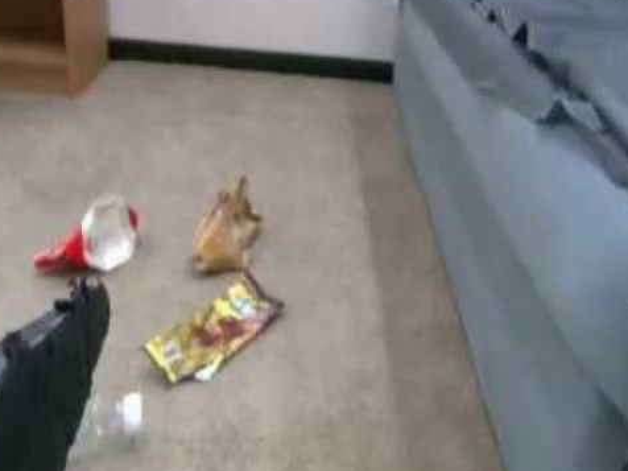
From the lens, the red-and-white wrapper located at column 87, row 235 is about 95 cm away.
From the lens, the tan scrap located at column 226, row 230 is about 103 cm away.
The camera's distance to the spot at pixel column 474, row 325 comes out to 86 cm.
The range from the camera to the gold-brown wrapper located at column 211, row 330 is 85 cm.
From the viewpoint of this photo, the spot at pixel column 351, row 203 is 123 cm away.
Measured point to point, the gold-brown wrapper located at column 211, row 330 and the red-and-white wrapper located at column 87, row 235 are 24 cm apart.
The spot at pixel column 338, row 98 has a depth from the camera of 176 cm.
The depth of the spot at pixel column 255, row 455 is 69 cm.
